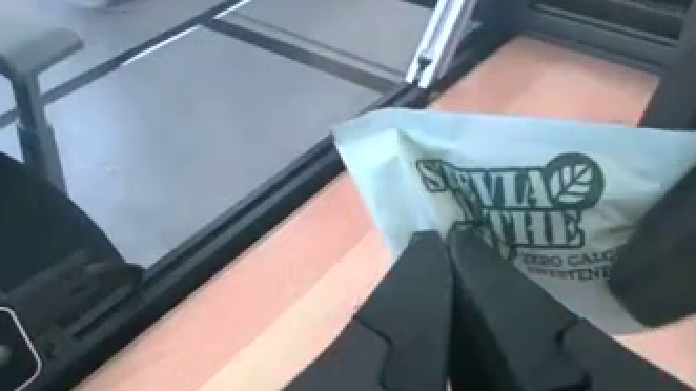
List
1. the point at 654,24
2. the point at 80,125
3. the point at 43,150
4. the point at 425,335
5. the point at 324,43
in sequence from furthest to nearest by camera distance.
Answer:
the point at 324,43 → the point at 80,125 → the point at 43,150 → the point at 654,24 → the point at 425,335

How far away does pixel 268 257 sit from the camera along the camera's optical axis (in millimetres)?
367

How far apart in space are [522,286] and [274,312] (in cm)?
26.3

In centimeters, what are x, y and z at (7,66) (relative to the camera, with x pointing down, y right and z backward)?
(-13.7, -35.9, -72.9)

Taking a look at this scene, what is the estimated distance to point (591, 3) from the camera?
0.52 metres

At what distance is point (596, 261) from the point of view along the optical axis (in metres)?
0.11

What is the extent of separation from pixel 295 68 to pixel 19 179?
146.5 centimetres

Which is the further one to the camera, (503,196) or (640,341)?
(640,341)

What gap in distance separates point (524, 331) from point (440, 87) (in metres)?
0.42

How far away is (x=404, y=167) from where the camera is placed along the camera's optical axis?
111 millimetres

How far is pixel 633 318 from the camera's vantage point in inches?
4.23

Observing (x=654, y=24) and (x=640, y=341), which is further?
(x=654, y=24)

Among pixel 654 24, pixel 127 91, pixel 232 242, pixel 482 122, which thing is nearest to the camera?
pixel 482 122

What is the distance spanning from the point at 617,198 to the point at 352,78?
2032 mm

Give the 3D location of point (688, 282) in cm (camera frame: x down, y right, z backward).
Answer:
(1.3, 5.0, -9.9)

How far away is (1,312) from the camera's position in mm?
282

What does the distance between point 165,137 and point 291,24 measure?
0.73m

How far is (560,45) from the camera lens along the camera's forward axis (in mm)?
514

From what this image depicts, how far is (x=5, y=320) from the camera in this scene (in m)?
0.28

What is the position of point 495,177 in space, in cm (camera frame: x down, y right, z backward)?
(-0.3, 2.3, -10.7)

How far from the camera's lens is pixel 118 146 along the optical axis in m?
1.91

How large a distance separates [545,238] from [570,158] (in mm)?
13

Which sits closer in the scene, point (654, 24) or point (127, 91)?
point (654, 24)
